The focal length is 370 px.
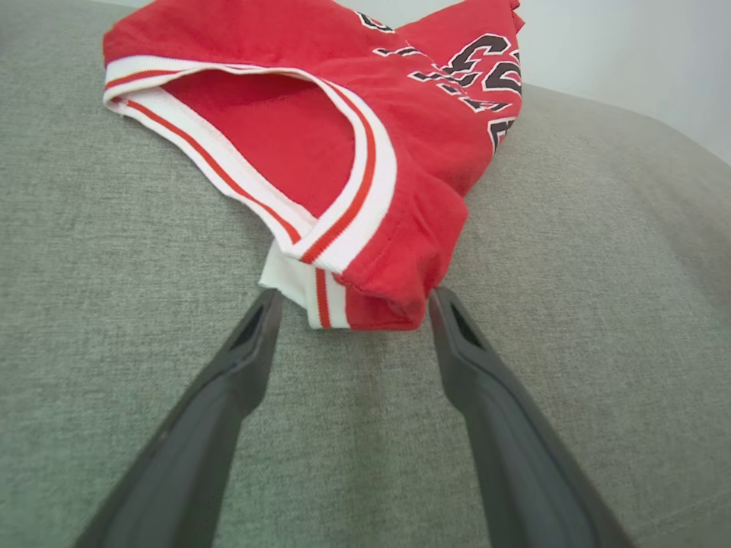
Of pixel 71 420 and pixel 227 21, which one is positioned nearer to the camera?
pixel 71 420

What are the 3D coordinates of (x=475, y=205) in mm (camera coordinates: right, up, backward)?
(58, 36, -197)

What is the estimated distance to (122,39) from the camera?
0.505 feet

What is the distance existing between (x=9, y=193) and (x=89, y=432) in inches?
3.81

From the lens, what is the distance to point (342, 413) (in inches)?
4.52

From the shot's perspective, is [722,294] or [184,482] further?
[722,294]

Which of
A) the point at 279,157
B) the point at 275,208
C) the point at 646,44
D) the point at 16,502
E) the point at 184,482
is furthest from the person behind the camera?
the point at 646,44

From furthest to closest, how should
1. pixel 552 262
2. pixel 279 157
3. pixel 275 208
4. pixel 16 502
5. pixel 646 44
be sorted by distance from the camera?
pixel 646 44 → pixel 552 262 → pixel 279 157 → pixel 275 208 → pixel 16 502

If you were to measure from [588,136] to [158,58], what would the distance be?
0.322m

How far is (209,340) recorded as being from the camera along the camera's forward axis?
0.116 meters

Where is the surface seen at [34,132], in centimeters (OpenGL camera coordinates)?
(-14.0, 6.0, -14.5)

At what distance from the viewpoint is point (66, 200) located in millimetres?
130

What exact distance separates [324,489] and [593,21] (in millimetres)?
788

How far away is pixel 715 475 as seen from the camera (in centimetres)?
15.7

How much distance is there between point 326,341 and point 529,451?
76 mm

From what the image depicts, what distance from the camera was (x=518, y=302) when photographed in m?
0.164

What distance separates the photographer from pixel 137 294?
118 millimetres

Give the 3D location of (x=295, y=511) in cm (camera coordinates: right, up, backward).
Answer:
(-1.9, -6.5, -10.1)

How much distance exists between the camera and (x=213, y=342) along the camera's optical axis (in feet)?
0.381

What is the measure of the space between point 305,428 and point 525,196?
17.7 centimetres

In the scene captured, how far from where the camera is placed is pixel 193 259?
13.1 cm

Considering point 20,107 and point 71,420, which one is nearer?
point 71,420
